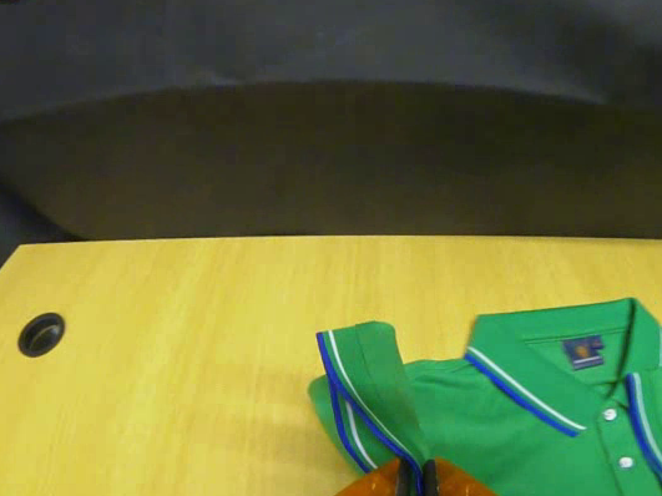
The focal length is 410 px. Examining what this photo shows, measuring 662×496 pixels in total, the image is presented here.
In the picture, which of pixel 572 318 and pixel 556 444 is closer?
pixel 556 444

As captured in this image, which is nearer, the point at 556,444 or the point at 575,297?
the point at 556,444

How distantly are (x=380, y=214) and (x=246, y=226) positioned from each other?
120mm

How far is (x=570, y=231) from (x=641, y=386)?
7.29 inches

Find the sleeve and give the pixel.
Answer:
(363, 388)

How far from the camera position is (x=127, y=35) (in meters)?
0.204

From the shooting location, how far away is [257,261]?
34.3cm

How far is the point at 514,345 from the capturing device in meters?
0.246

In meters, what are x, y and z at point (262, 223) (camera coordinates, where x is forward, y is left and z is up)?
(0.349, 0.061, 0.025)

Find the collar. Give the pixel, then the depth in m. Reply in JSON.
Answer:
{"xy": [571, 363], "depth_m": 0.227}

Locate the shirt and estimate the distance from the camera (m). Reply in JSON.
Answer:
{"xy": [627, 475], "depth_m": 0.149}

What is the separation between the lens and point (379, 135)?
262mm

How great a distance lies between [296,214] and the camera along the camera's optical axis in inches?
13.33

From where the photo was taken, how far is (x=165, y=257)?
0.356 meters

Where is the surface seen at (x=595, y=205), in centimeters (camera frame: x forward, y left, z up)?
(29.0, -22.6, 4.8)

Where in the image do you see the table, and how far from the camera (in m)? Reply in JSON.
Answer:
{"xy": [141, 449], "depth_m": 0.213}

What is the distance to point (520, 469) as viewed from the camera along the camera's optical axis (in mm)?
177

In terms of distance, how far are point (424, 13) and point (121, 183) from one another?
279 mm

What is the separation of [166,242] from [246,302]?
0.429ft

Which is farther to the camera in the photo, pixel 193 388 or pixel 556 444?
pixel 193 388

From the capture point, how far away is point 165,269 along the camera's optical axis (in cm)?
34.3
